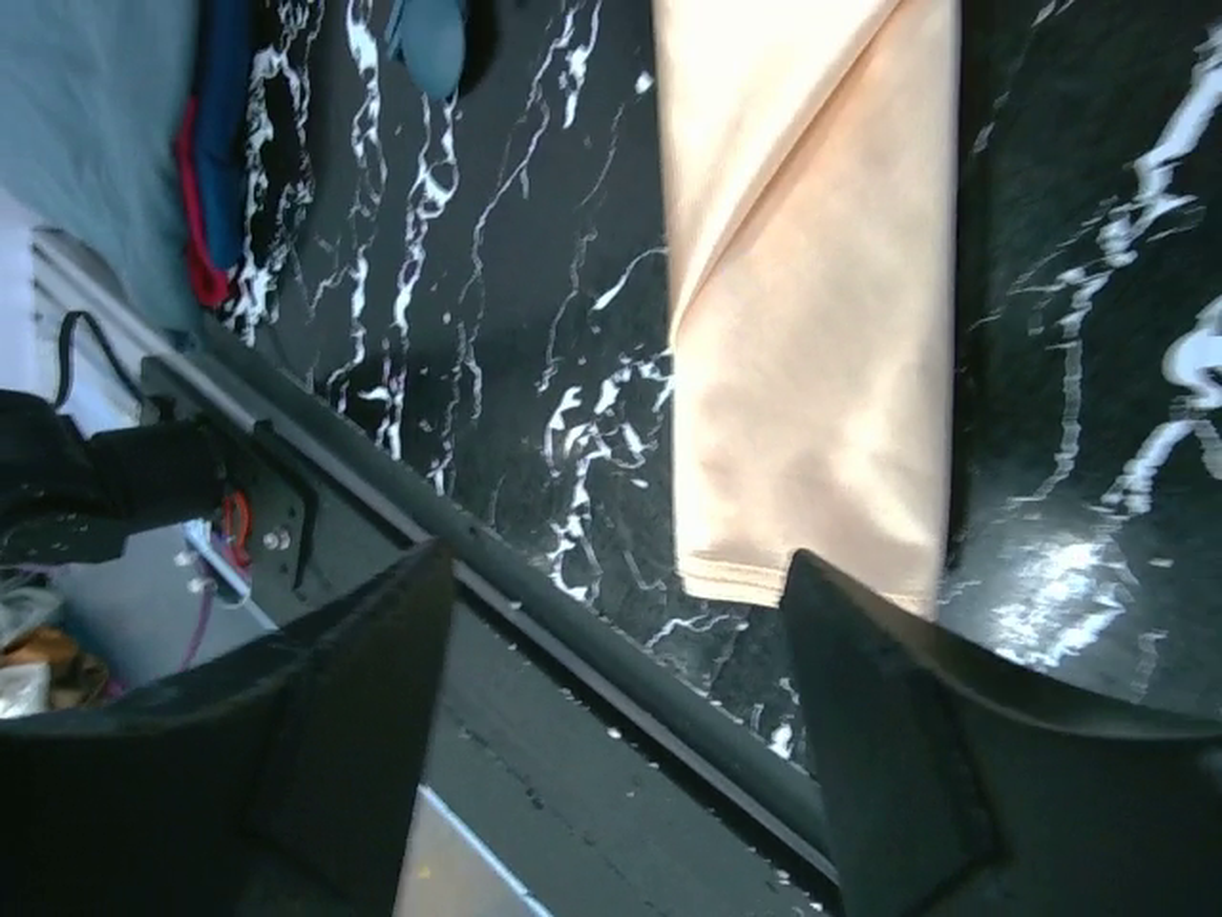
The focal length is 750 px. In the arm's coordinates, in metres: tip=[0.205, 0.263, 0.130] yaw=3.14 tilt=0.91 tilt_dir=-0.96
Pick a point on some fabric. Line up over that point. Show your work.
Fabric: pixel (808, 113)
Going straight down, the gripper lands at: (799, 488)
Gap right in the image: about -0.001 m
Gap up in the image: about 0.106 m
Image right, in the arm's axes = (cos(yaw), sin(yaw)) = (cos(3.14), sin(3.14)) = (-1.000, 0.002)
Image up, in the arm's axes = (-sin(yaw), cos(yaw)) = (-0.002, -1.000)
Move = gap right * image right + gap up * image up = -0.001 * (-1.000, 0.002) + 0.106 * (-0.002, -1.000) = (0.001, -0.106) m
Target = tip + move = (0.205, 0.263) + (0.001, -0.106) = (0.206, 0.157) m
Length of the move = sqrt(0.001^2 + (-0.106)^2) = 0.106 m
Lined up before moving (within 0.02 m)? 0.106 >= 0.02, so no
